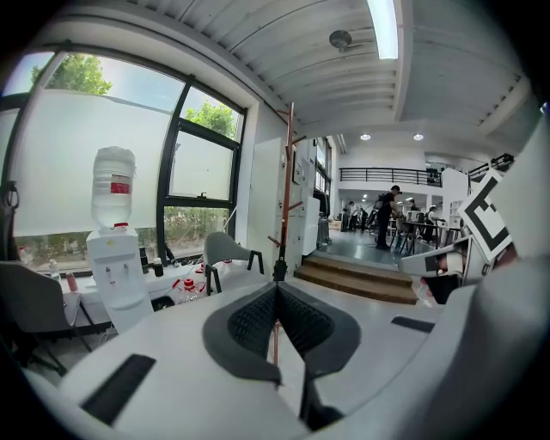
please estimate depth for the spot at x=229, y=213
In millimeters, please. 1783 mm
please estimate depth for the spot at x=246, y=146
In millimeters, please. 1636 mm
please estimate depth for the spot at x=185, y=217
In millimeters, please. 1292 mm
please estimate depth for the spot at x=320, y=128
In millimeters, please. 2135 mm
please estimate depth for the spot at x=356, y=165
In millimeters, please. 5953 mm
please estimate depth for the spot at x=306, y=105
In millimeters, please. 1776 mm
